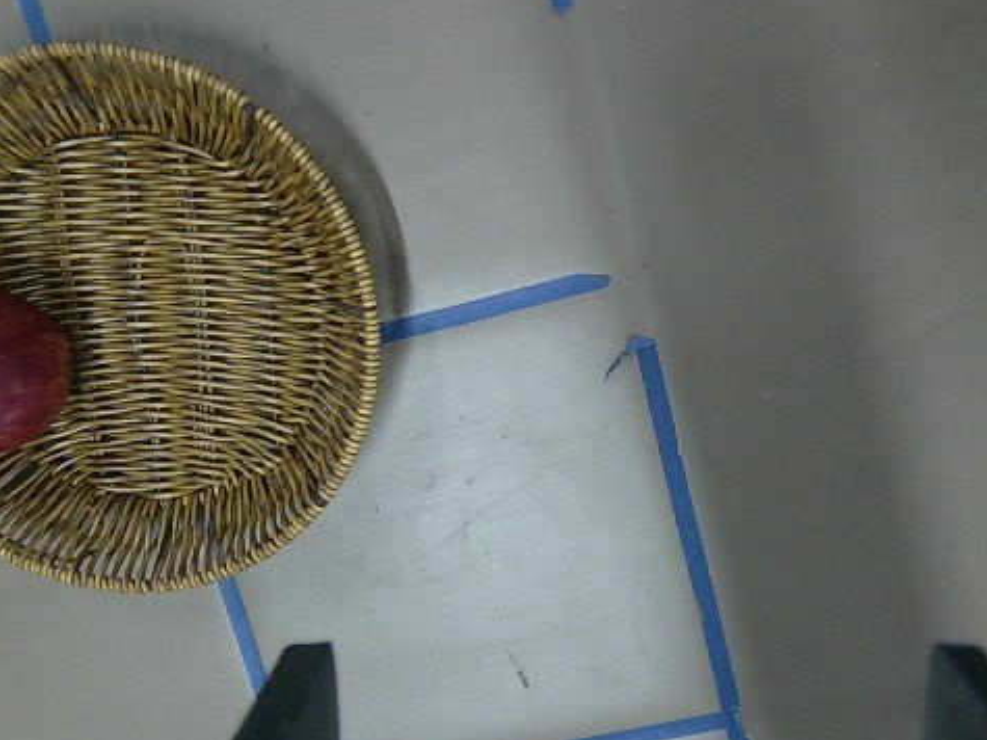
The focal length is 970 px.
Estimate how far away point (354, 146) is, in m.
0.452
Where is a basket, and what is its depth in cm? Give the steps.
Location: (94, 179)
Opposite edges: (120, 46), (120, 589)
Apparent span = 589 - 46 = 543 px
Physical span ≈ 25.1 cm
Distance from the camera = focal length * physical span / apparent span = 970 * 25.1 / 543 = 44.8 cm
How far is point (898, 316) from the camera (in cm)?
45.2
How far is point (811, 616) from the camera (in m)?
0.487
